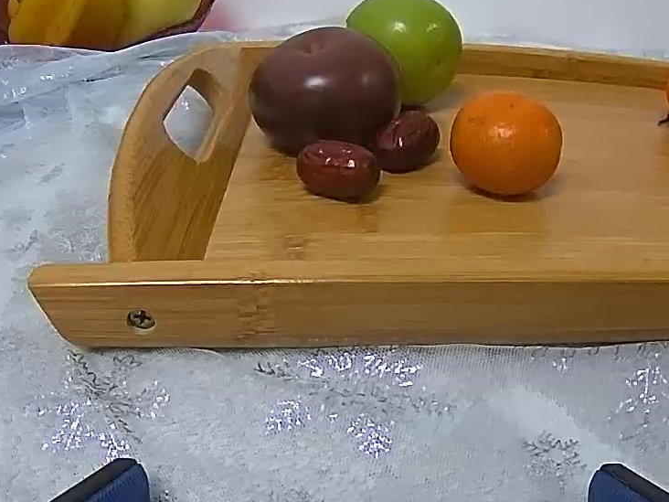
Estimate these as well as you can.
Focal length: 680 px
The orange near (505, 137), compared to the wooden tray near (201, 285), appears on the right side in the image.
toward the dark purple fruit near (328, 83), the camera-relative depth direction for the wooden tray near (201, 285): farther
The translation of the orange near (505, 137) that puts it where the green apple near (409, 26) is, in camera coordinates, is 31 mm to the left, 70 mm up and 64 mm forward.
